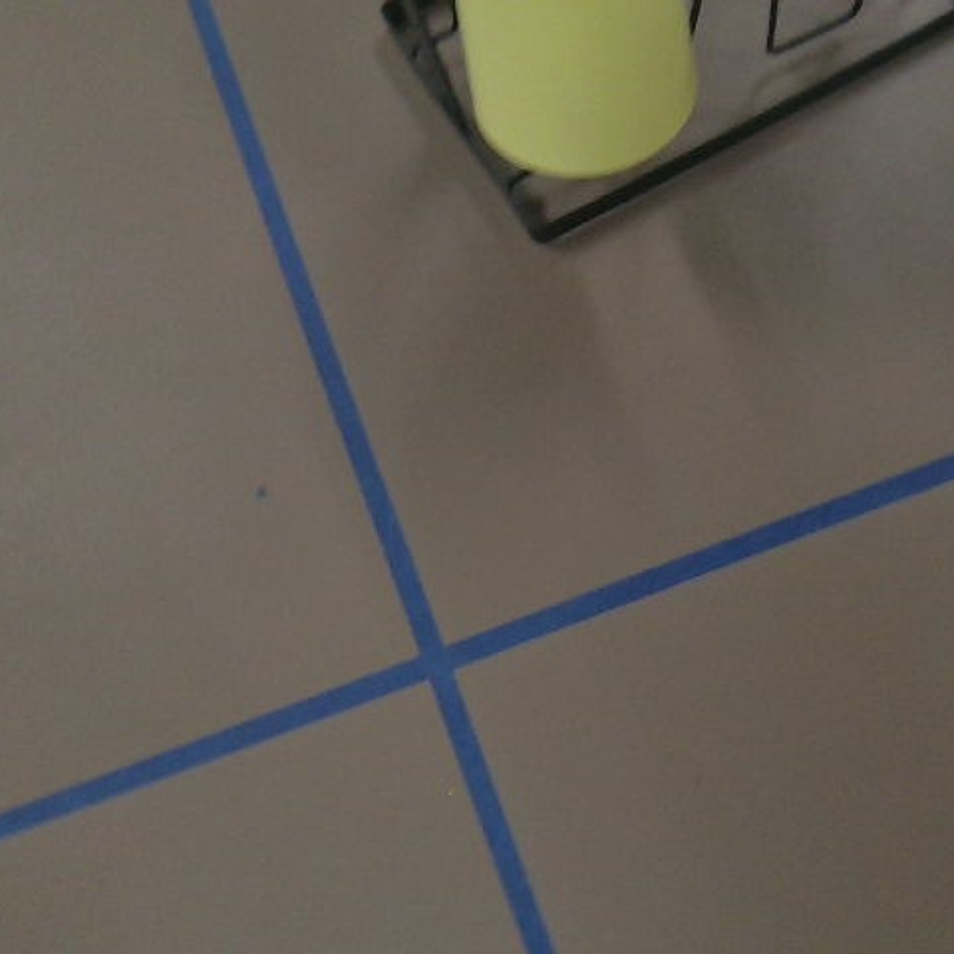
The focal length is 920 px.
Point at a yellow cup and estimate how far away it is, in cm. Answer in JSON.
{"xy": [583, 84], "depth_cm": 27.3}
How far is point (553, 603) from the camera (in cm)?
36.9
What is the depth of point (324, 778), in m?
0.363
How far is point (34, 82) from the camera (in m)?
0.418
